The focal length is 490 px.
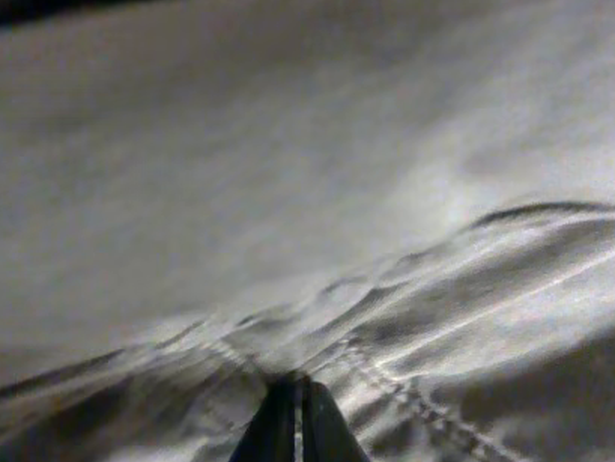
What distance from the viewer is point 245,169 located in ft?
0.309

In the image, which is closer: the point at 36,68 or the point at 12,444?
the point at 36,68

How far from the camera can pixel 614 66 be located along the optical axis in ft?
0.355

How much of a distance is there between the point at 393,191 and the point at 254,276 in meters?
0.035

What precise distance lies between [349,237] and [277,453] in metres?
0.051

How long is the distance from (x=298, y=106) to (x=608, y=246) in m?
0.091

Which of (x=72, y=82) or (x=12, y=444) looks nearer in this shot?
(x=72, y=82)

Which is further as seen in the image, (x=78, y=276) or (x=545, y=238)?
(x=545, y=238)

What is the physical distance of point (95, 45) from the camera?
77mm

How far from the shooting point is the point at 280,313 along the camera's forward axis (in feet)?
0.356

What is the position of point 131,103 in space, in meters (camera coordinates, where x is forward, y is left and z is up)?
(0.082, 0.030, 0.022)

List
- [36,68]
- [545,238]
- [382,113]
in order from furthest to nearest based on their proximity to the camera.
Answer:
1. [545,238]
2. [382,113]
3. [36,68]

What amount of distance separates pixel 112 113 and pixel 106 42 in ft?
0.037

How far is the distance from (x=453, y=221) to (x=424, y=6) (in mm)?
46

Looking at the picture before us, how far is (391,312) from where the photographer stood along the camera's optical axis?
116 millimetres

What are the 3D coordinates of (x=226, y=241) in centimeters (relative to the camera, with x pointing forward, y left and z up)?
(9.9, 1.7, -0.2)

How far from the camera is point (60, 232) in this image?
3.51 inches

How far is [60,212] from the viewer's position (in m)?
0.087

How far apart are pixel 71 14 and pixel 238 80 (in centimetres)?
2.8

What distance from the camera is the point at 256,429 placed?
0.073 metres

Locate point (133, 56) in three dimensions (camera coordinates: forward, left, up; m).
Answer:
(0.079, 0.029, 0.028)

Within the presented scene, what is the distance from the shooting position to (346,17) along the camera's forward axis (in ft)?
0.285

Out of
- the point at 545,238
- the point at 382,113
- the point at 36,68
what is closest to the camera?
the point at 36,68
